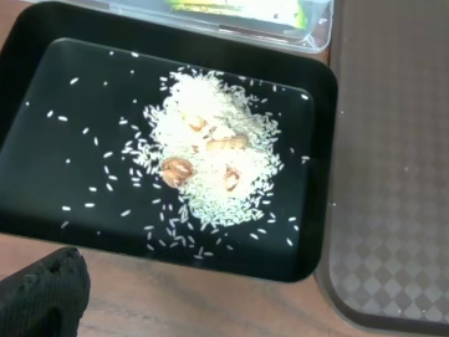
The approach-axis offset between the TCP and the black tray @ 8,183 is 7.5 inches.
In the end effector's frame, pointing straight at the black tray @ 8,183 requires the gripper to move down.
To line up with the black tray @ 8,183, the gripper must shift left.
